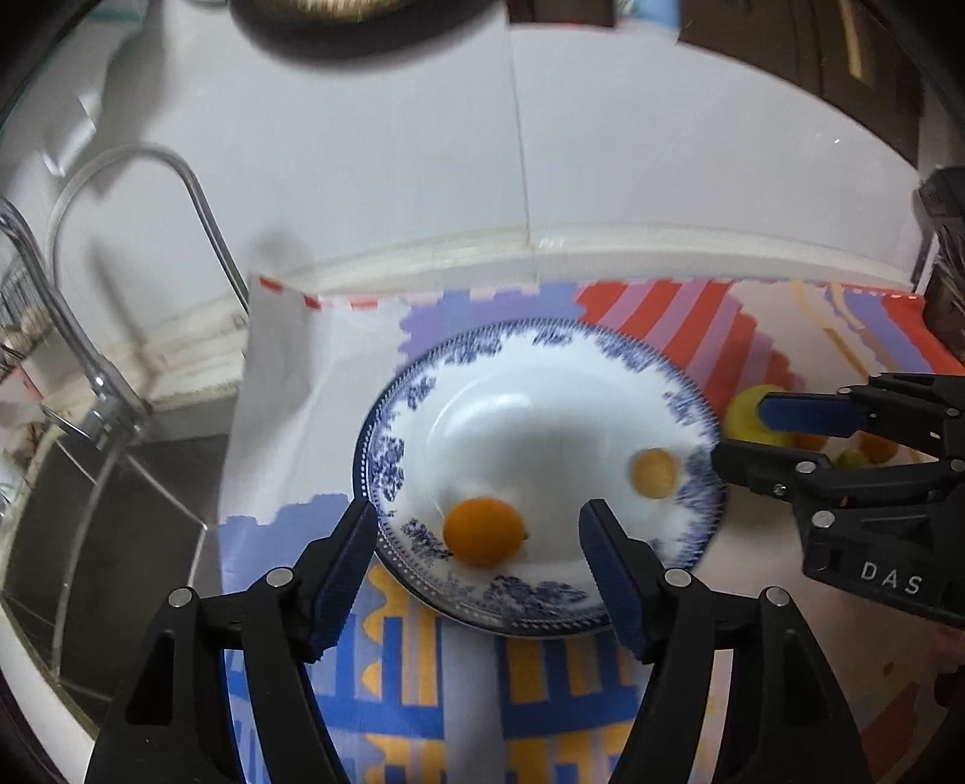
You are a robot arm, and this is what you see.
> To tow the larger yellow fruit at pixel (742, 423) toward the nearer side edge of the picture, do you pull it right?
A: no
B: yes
B
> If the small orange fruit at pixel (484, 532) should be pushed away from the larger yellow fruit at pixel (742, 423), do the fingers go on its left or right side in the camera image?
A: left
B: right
B
